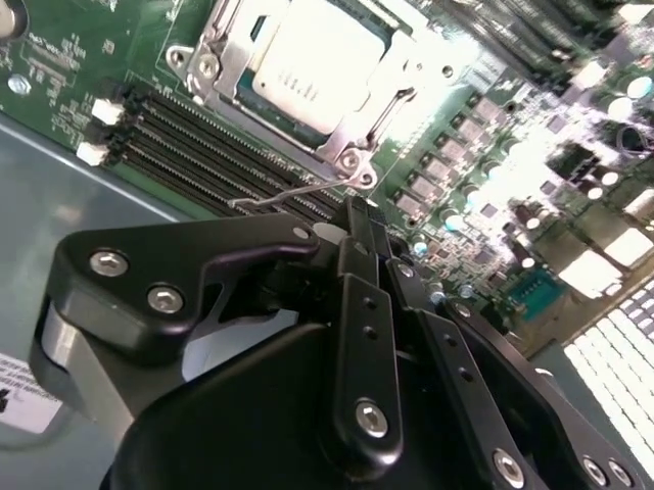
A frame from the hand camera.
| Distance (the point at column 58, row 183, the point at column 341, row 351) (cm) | 15 |
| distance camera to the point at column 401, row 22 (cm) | 15 |
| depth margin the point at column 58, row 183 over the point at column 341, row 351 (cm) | 9 |
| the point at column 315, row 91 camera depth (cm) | 16 |
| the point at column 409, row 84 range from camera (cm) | 16 |
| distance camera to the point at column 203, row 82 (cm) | 16 |
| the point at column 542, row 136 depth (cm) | 18 |
